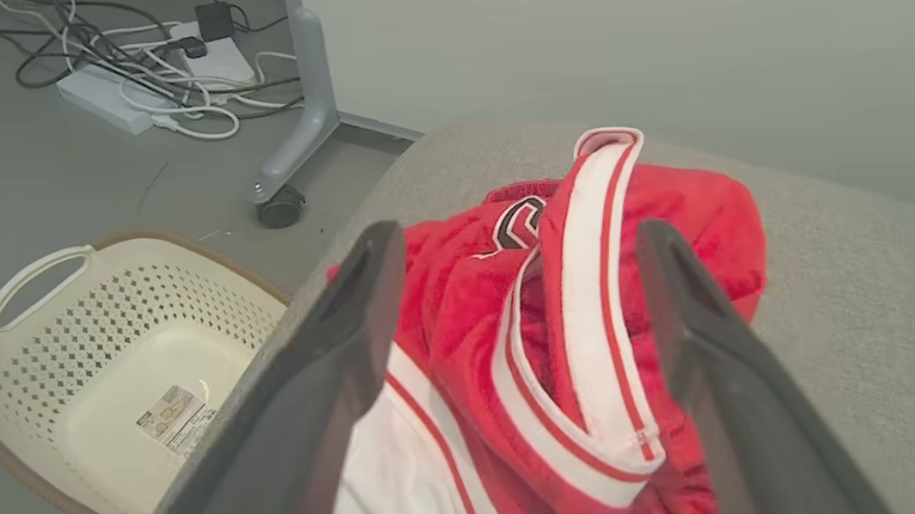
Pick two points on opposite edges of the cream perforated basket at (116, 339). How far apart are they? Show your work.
Real size ~ 26.1 cm
Opposite edges: (21, 482), (183, 239)
Size in the image = sqrt((183 - 21)**2 + (482 - 239)**2) = 292 px
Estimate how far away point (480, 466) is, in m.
0.215
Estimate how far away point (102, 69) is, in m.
1.066
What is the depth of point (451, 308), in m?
0.237
